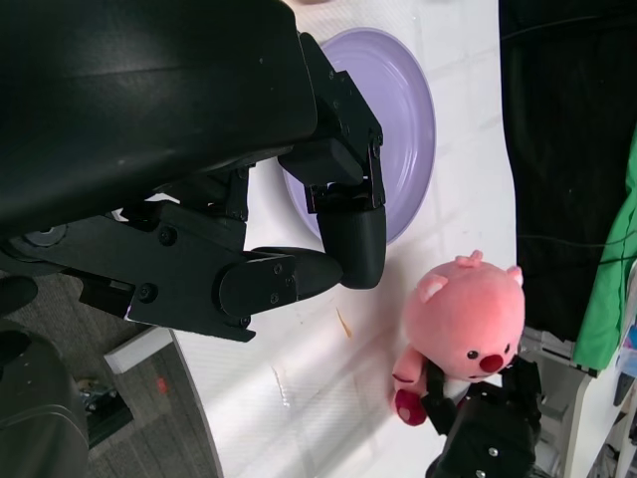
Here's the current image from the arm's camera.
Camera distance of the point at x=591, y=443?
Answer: Approx. 131.2cm.
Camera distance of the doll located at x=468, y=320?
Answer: Approx. 36.4cm.
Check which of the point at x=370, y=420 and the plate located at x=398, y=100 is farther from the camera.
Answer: The point at x=370, y=420.
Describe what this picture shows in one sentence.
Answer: Black robot grippers work over a white table, one close to the camera above a purple plate and another at the bottom right by a pink plush toy.
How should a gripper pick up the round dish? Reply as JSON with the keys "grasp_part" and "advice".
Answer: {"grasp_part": "rim", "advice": "Pinch the rim gently and keep the dish level while lifting."}
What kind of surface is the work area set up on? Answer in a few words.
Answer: A white-covered table
